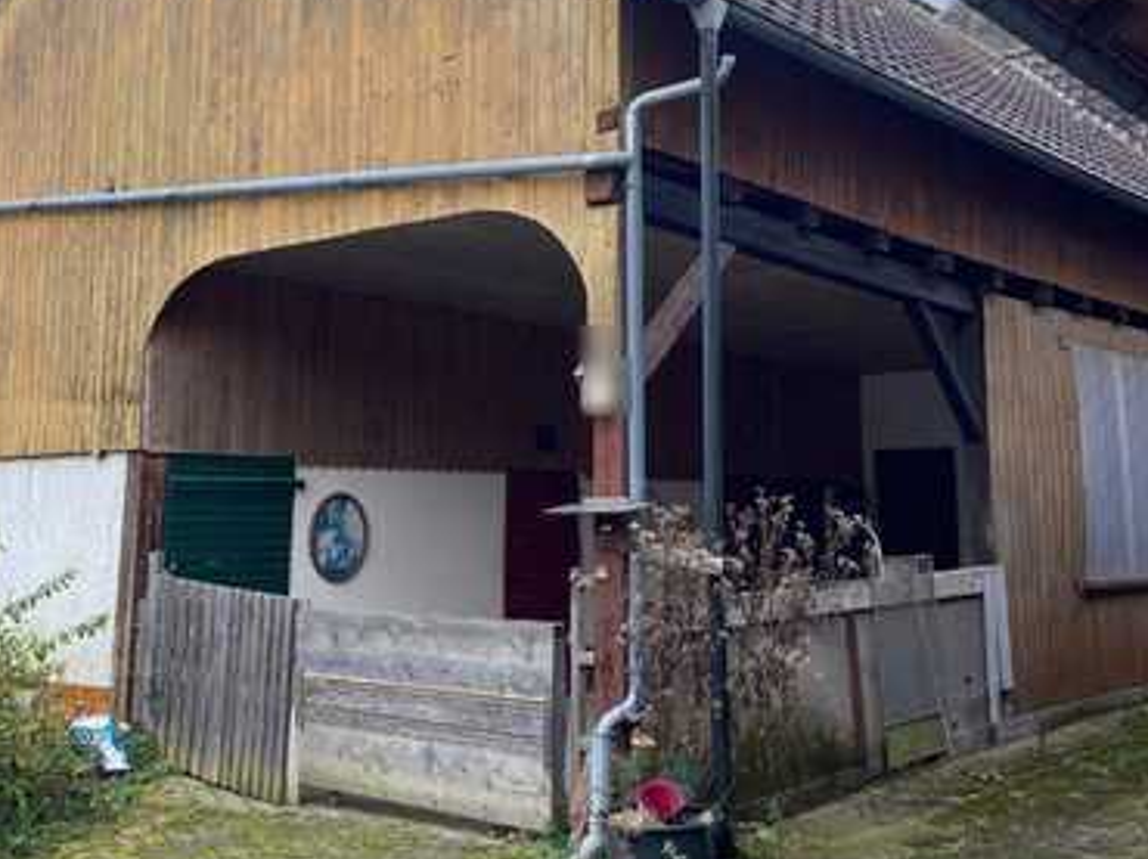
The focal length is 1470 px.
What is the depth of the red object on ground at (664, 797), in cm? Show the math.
Opposite edges: (636, 799), (686, 799)
Physical span ≈ 22.2 cm
Apparent span = 686 - 636 = 50 px
Distance from the camera = focal length * physical span / apparent span = 1470 * 22.2 / 50 = 652.7 cm
